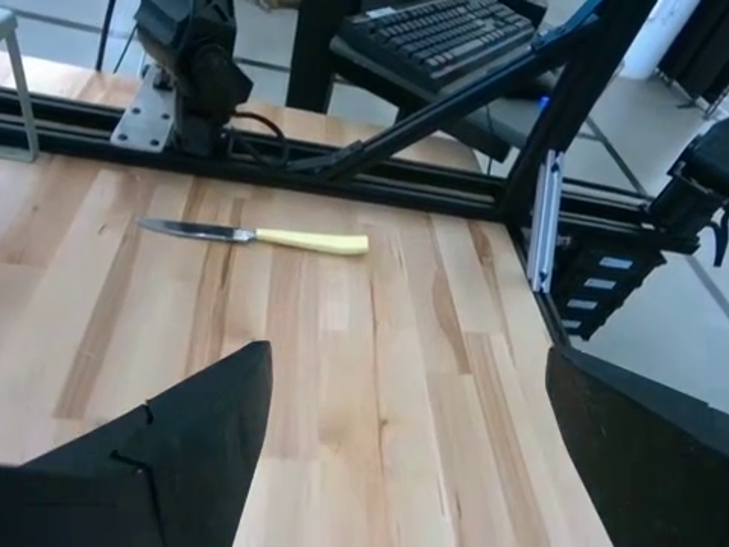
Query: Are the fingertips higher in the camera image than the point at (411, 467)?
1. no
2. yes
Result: 2
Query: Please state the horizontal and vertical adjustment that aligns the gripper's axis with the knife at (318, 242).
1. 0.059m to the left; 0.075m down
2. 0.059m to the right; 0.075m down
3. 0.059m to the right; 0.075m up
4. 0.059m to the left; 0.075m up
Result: 1
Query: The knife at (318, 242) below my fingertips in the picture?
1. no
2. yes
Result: 1
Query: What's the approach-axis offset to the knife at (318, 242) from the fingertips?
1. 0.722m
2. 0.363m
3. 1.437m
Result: 2
